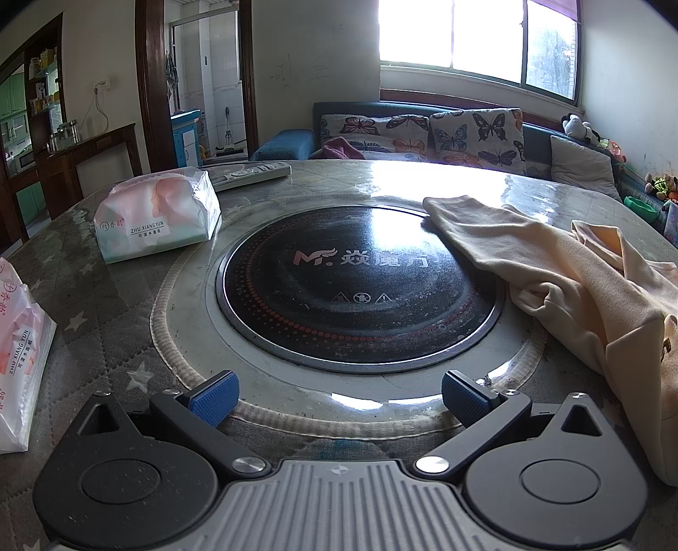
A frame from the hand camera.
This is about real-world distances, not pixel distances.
distance from pixel 476,162 to pixel 409,96 is roughly 744 mm
Of pixel 427,353 and pixel 421,70, the camera is farther from pixel 421,70.
The z-distance from the camera to pixel 409,96 is 1844 mm.
As the crow flies, pixel 352,314 to pixel 427,353 is 55 mm.
Pixel 510,247 is at a depth of 249 mm.
